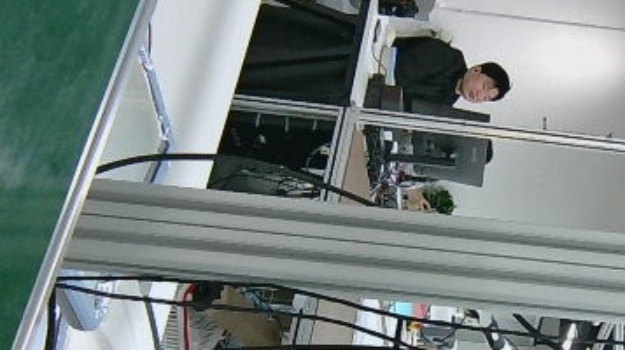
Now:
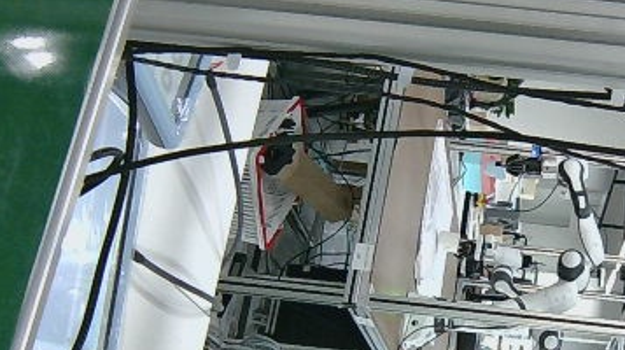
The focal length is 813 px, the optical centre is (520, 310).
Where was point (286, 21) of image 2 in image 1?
[196, 258]
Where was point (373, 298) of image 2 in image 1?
out of view
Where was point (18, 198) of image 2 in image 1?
out of view
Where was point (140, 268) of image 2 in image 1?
out of view
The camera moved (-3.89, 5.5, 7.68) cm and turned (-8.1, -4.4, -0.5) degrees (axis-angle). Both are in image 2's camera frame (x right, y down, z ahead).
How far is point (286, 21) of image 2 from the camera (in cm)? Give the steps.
Match in image 1: (196, 258)
Lens distortion: small
With the camera's turn undone = (196, 258) rotated by (8.1, 4.4, 0.5) degrees = (262, 141)
Shift in y = 141 - 21 = 120 px
Pixels from centre = 141 - 310 = -169 px
Depth = (focal length * move down - pixels from centre * move ahead) / shift = (813 * 5.5 - (-169) * 7.68) / 120 = (4471.5 - (-1297.92)) / 120 = 5769.42 / 120 = 48.1 cm
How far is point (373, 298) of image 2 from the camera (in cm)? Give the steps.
Match in image 1: out of view, so can't triangulate
Depth by eye ≈ 231.0 cm
